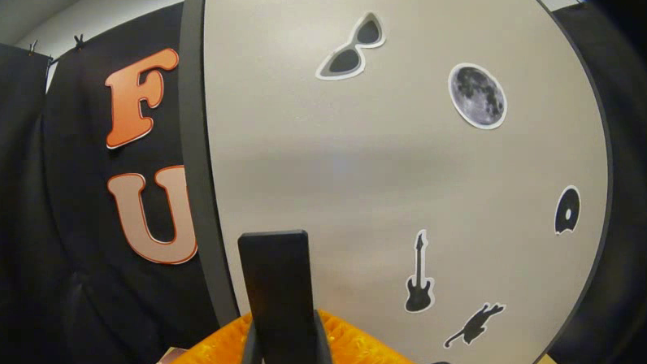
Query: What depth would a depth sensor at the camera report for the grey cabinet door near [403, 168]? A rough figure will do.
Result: 147 millimeters
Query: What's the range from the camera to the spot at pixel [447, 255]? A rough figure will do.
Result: 151 millimeters
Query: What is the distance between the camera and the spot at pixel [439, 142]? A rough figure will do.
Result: 149 millimeters
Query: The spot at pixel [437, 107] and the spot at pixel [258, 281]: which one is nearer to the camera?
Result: The spot at pixel [258, 281]
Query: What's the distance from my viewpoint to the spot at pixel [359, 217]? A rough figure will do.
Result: 146 millimeters
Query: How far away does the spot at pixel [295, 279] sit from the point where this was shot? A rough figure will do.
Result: 108 millimeters
